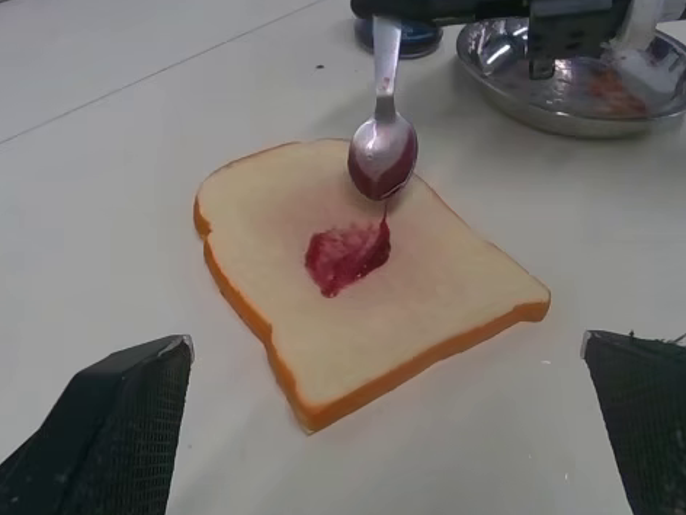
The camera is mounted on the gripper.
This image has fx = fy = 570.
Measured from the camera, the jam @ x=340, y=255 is 22.7 cm away.
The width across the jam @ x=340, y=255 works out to 3.6 cm.
